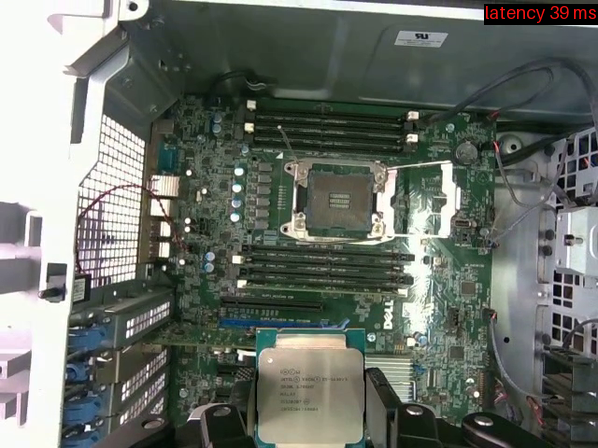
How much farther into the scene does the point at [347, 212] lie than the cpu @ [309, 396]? Around 191 mm, I think.
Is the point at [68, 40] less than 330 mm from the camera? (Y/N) Y
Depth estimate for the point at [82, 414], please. It's about 205 mm away.
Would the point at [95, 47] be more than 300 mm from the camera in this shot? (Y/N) N
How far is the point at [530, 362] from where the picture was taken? The camera is 349 mm from the point at [530, 362].
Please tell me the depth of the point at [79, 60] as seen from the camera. 192 mm from the camera.
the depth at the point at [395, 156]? Around 336 mm.
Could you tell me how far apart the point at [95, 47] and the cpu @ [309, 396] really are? It comes to 201 mm.
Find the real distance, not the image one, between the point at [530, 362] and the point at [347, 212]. Close to 228 mm.
